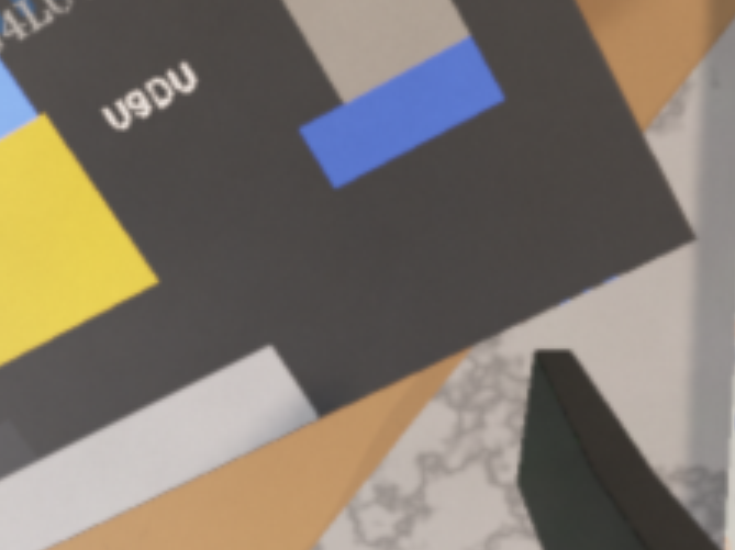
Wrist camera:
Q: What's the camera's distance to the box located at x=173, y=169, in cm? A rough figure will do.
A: Around 18 centimeters.
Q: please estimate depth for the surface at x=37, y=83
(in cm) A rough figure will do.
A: Around 17 centimeters.
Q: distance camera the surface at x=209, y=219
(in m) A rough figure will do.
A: Around 0.19 meters.
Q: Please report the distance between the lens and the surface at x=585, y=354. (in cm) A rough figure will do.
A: Around 32 centimeters.
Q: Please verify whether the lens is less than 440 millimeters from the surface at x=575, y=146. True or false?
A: True.
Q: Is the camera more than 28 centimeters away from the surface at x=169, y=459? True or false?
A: False.
